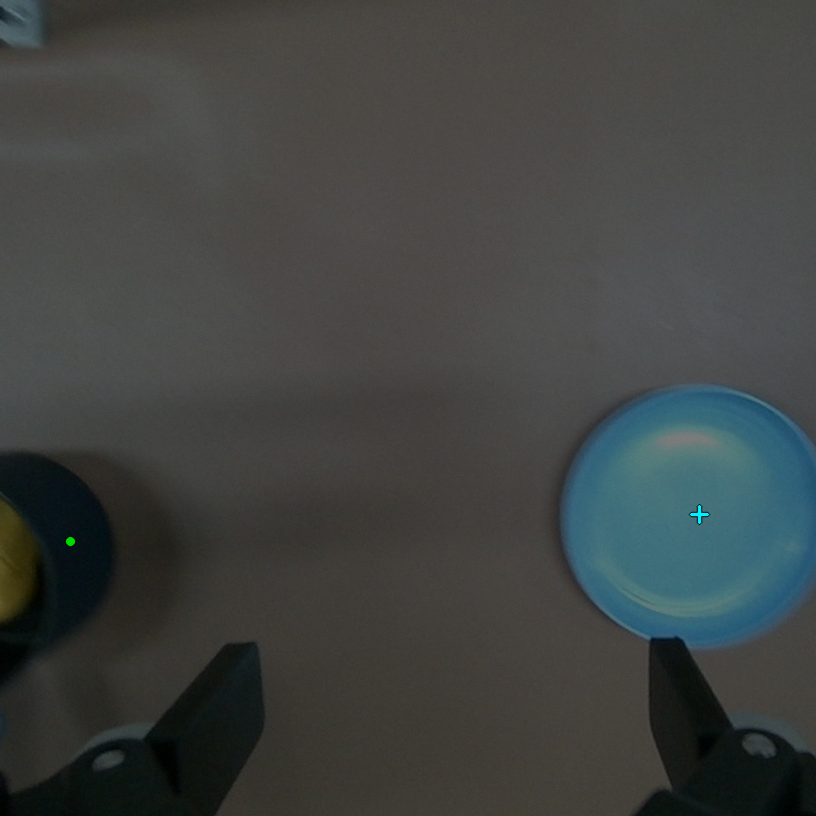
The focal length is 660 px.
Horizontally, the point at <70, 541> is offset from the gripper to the left.
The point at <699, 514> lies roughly 375 mm from the fingertips.
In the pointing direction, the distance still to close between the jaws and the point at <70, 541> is 299 mm.
